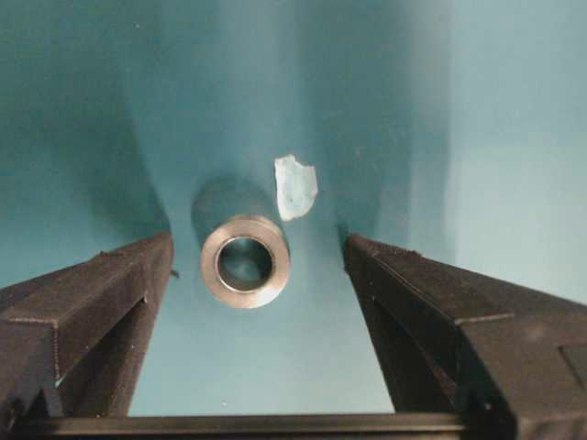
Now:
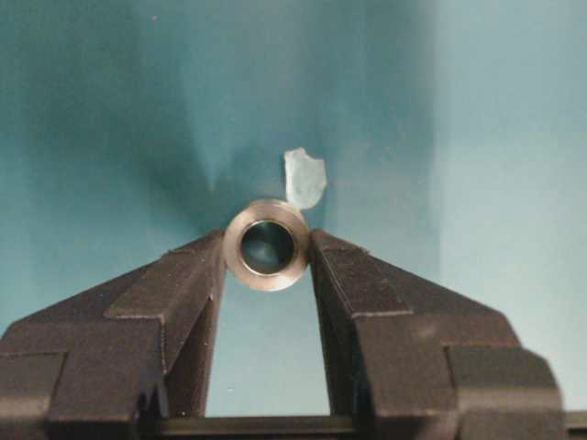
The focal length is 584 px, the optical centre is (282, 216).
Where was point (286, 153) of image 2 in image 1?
[276, 160]
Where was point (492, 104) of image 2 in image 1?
[491, 107]
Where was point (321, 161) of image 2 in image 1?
[312, 168]
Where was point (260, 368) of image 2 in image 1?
[253, 381]
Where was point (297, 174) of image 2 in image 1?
[288, 182]
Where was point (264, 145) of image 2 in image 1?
[253, 152]
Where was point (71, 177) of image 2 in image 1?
[54, 187]
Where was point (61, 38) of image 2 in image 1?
[41, 44]
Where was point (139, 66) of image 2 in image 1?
[122, 72]
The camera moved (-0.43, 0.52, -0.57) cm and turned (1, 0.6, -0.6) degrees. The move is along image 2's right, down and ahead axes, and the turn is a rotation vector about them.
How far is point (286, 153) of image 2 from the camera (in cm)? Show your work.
Same point in image 1: (276, 160)
Lens distortion: small
Corrected for the turn = (276, 160) rotated by (-1, -0.6, 0.6) degrees = (270, 170)
Shift in y = 170 − 153 = 17 px
Pixels from centre = 170 − 216 = -46 px
Depth = (focal length × move down − pixels from centre × move ahead) / shift = (584 × 0.52 − (-46) × (-0.57)) / 17 = (303.68 − 26.22) / 17 = 277.46 / 17 = 16.3 cm
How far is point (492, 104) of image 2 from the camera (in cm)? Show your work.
Same point in image 1: (491, 107)
Lens distortion: small
Corrected for the turn = (491, 107) rotated by (-1, -0.6, 0.6) degrees = (485, 120)
Shift in y = 120 − 104 = 16 px
Pixels from centre = 120 − 216 = -96 px
Depth = (focal length × move down − pixels from centre × move ahead) / shift = (584 × 0.52 − (-96) × (-0.57)) / 16 = (303.68 − 54.72) / 16 = 248.96 / 16 = 15.6 cm
